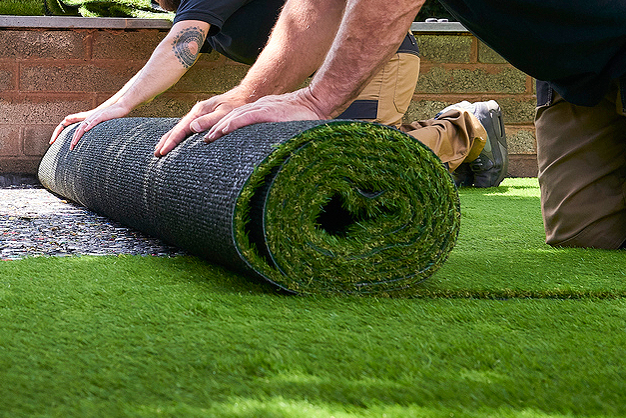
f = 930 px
Prompt: What's the range from the camera to the work boot at (491, 150), in feet? No need to be exact.
Response: Approximately 7 ft.

